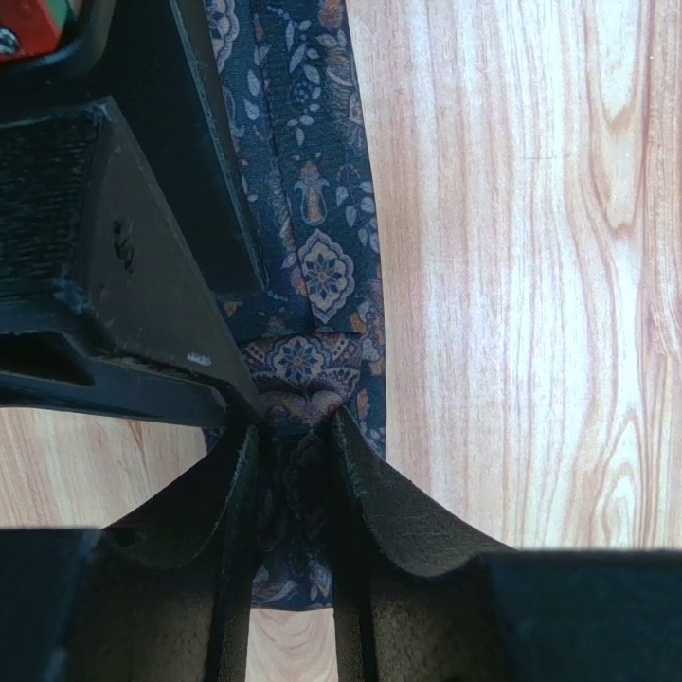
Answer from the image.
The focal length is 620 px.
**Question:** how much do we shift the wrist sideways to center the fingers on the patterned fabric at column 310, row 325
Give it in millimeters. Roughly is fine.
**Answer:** 3 mm to the right

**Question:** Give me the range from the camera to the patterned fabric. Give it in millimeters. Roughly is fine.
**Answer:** 147 mm

